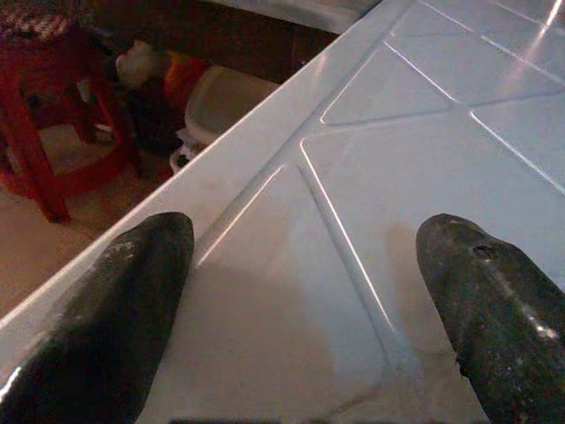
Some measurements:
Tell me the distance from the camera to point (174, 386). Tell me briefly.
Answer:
From the viewpoint of this photo, point (174, 386) is 8.0cm away.
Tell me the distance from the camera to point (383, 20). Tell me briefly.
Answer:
From the viewpoint of this photo, point (383, 20) is 30.2cm away.
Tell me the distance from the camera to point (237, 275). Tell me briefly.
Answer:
From the viewpoint of this photo, point (237, 275) is 10.4cm away.
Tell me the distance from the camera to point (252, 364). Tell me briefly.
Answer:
From the viewpoint of this photo, point (252, 364) is 8.7cm away.
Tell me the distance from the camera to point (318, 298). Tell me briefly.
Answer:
From the viewpoint of this photo, point (318, 298) is 10.2cm away.
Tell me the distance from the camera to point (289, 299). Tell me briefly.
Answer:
From the viewpoint of this photo, point (289, 299) is 10.1cm away.
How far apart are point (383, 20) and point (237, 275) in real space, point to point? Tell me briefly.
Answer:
Going straight from point (383, 20) to point (237, 275) covers 28.9cm.
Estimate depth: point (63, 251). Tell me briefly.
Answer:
The picture puts point (63, 251) at a depth of 82.4cm.
